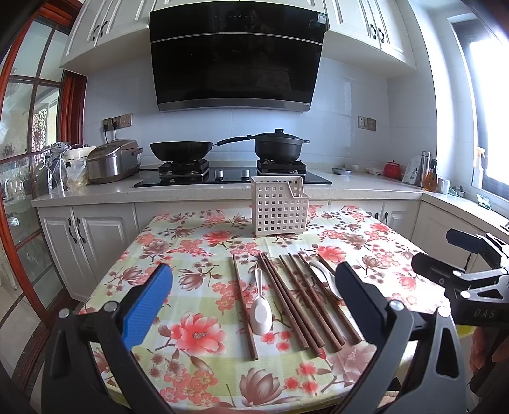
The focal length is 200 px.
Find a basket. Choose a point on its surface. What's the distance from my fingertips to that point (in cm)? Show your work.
Where the fingertips would meet: pixel (253, 261), depth ≈ 13.1 cm
Basket: pixel (280, 203), depth ≈ 49.7 cm
Forward = object depth - fingertip depth = 49.7 - 13.1 = 36.6 cm
Right of the fingertips ≈ 6.7 cm
Down from the fingertips ≈ -5.1 cm
Straight-line distance = sqrt(forward^2 + right^2 + down^2) = sqrt(36.6^2 + 6.7^2 + (-5.1)^2) = 37.6 cm
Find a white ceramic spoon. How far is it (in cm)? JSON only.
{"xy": [260, 314], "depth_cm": 25.2}
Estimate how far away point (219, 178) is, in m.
0.747
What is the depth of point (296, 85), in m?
0.923
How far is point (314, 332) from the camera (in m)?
0.225
